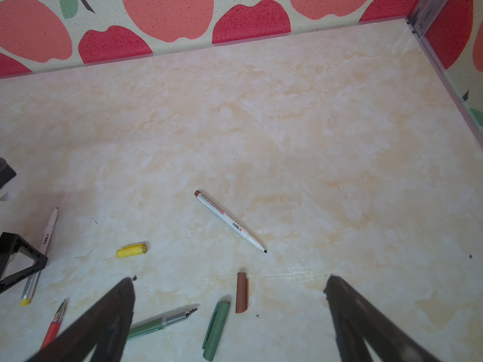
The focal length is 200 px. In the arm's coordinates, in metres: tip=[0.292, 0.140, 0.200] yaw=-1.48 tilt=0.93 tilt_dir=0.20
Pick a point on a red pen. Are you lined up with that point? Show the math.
Red pen: at (57, 318)
Where the gripper would land if lowered vertically: (249, 282)
Gap right in the image: about -0.259 m
Gap up in the image: about -0.040 m
Image right, in the arm's axes = (cos(yaw), sin(yaw)) = (cos(-1.48), sin(-1.48)) = (0.091, -0.996)
Image up, in the arm's axes = (-sin(yaw), cos(yaw)) = (0.996, 0.091)
Move = gap right * image right + gap up * image up = -0.259 * (0.091, -0.996) + (-0.040) * (0.996, 0.091) = (-0.063, 0.254) m
Target = tip + move = (0.292, 0.140) + (-0.063, 0.254) = (0.229, 0.394) m
Distance to move = sqrt((-0.063)^2 + 0.254^2) = 0.262 m
Lined up (within 0.02 m)? 0.262 >= 0.02, so no
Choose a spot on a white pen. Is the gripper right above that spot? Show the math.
White pen: at (200, 195)
Where the gripper would land if lowered vertically: (249, 282)
Gap right in the image: about -0.069 m
Gap up in the image: about 0.112 m
Image right, in the arm's axes = (cos(yaw), sin(yaw)) = (cos(-1.48), sin(-1.48)) = (0.091, -0.996)
Image up, in the arm's axes = (-sin(yaw), cos(yaw)) = (0.996, 0.091)
Move = gap right * image right + gap up * image up = -0.069 * (0.091, -0.996) + 0.112 * (0.996, 0.091) = (0.105, 0.079) m
Target = tip + move = (0.292, 0.140) + (0.105, 0.079) = (0.397, 0.219) m
Distance to move = sqrt(0.105^2 + 0.079^2) = 0.131 m
Lined up (within 0.02 m)? 0.131 >= 0.02, so no
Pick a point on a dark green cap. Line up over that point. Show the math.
Dark green cap: at (222, 308)
Where the gripper would land if lowered vertically: (249, 282)
Gap right in the image: about -0.034 m
Gap up in the image: about -0.026 m
Image right, in the arm's axes = (cos(yaw), sin(yaw)) = (cos(-1.48), sin(-1.48)) = (0.091, -0.996)
Image up, in the arm's axes = (-sin(yaw), cos(yaw)) = (0.996, 0.091)
Move = gap right * image right + gap up * image up = -0.034 * (0.091, -0.996) + (-0.026) * (0.996, 0.091) = (-0.029, 0.031) m
Target = tip + move = (0.292, 0.140) + (-0.029, 0.031) = (0.263, 0.171) m
Distance to move = sqrt((-0.029)^2 + 0.031^2) = 0.042 m
Lined up before the move (within 0.02 m)? 0.042 >= 0.02, so no
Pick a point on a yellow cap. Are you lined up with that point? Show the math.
Yellow cap: at (137, 249)
Where the gripper would land if lowered vertically: (249, 282)
Gap right in the image: about -0.156 m
Gap up in the image: about 0.039 m
Image right, in the arm's axes = (cos(yaw), sin(yaw)) = (cos(-1.48), sin(-1.48)) = (0.091, -0.996)
Image up, in the arm's axes = (-sin(yaw), cos(yaw)) = (0.996, 0.091)
Move = gap right * image right + gap up * image up = -0.156 * (0.091, -0.996) + 0.039 * (0.996, 0.091) = (0.025, 0.159) m
Target = tip + move = (0.292, 0.140) + (0.025, 0.159) = (0.317, 0.299) m
Distance to move = sqrt(0.025^2 + 0.159^2) = 0.161 m
Lined up (within 0.02 m)? 0.161 >= 0.02, so no
